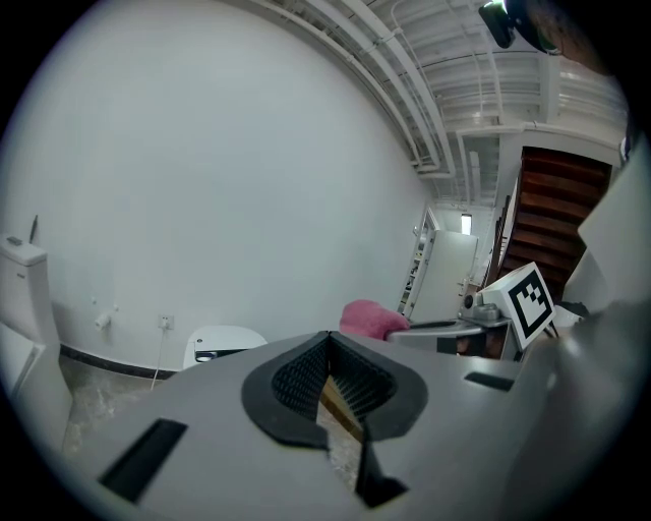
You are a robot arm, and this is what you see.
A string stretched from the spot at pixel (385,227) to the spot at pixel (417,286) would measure 2.1 m.
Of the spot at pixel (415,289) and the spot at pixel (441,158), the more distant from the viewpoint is the spot at pixel (415,289).
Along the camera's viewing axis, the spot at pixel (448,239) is 2.7 m out.
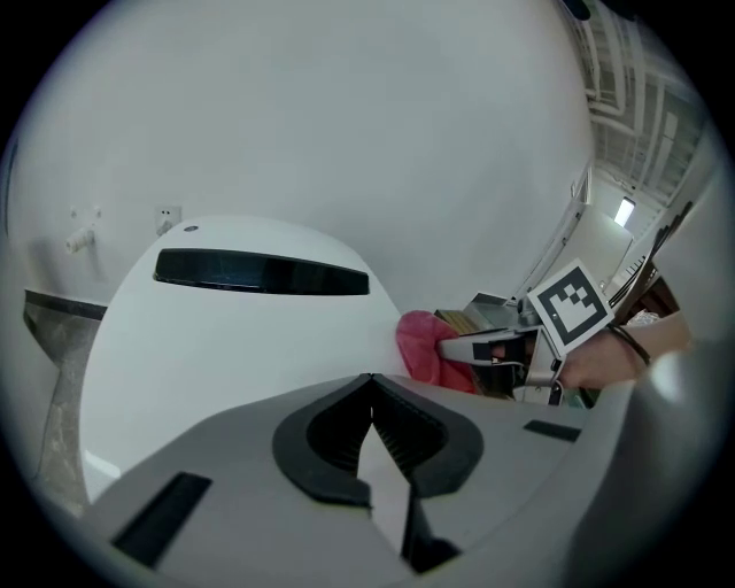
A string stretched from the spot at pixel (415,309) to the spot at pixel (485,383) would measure 0.8 m.
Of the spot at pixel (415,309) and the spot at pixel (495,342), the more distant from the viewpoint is the spot at pixel (415,309).
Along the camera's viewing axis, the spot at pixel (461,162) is 0.5 m out.
